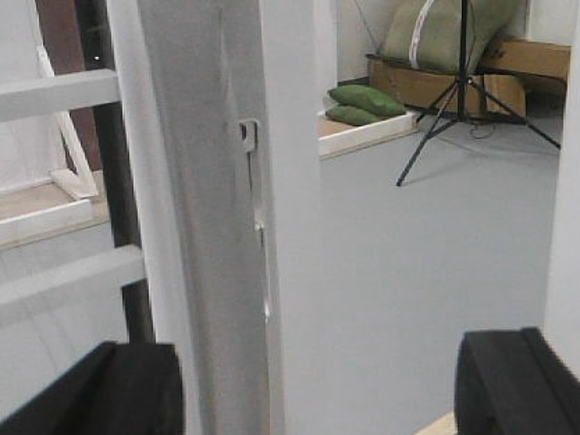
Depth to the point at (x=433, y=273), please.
~2032 mm
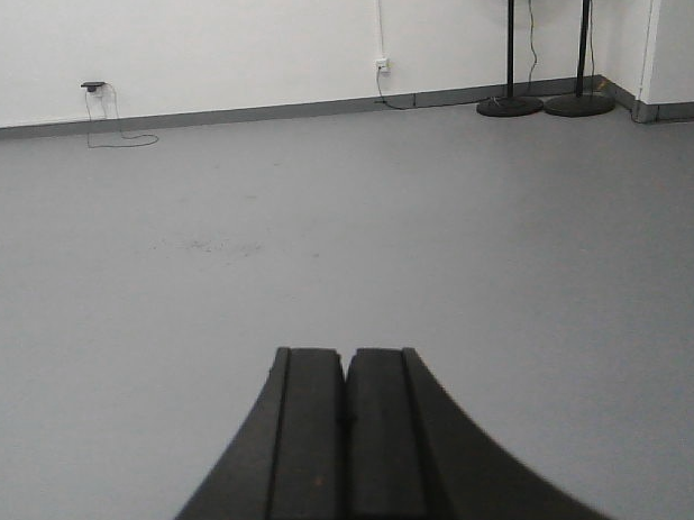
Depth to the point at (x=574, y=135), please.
~2849 mm
